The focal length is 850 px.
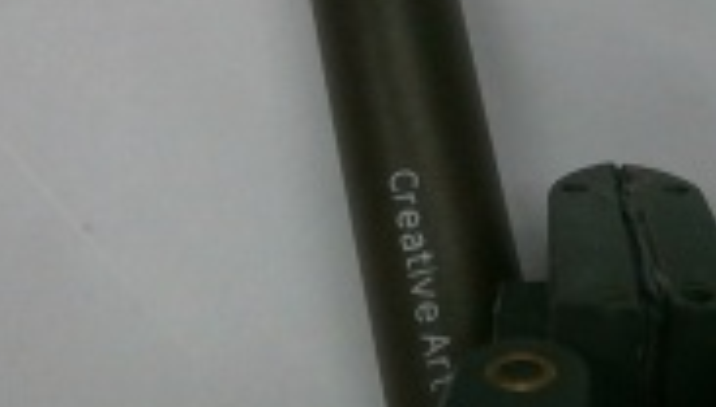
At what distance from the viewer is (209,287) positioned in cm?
11.9

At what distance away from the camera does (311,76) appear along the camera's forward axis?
121 mm

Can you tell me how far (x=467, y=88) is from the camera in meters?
0.10

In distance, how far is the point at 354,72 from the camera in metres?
0.11

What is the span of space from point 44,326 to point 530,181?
6.6cm

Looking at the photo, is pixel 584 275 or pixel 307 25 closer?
pixel 584 275

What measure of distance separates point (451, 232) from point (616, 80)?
0.04 m

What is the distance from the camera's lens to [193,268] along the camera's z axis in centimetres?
11.9

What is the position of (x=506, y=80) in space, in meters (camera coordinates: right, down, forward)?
(0.021, -0.017, 0.117)

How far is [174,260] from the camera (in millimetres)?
120

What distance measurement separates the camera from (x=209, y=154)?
0.398 ft

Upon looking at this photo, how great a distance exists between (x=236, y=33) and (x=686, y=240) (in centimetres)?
7.1

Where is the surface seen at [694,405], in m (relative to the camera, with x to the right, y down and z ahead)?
(0.029, 0.018, 0.071)

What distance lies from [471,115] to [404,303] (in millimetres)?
30

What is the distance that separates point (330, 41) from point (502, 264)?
0.128 feet

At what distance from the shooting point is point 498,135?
116 mm

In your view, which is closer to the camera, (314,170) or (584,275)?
(584,275)

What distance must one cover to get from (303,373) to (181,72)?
0.04m

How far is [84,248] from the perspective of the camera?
0.12 m

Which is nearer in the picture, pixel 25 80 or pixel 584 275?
pixel 584 275

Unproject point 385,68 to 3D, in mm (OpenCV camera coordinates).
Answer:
(4, -16, 104)
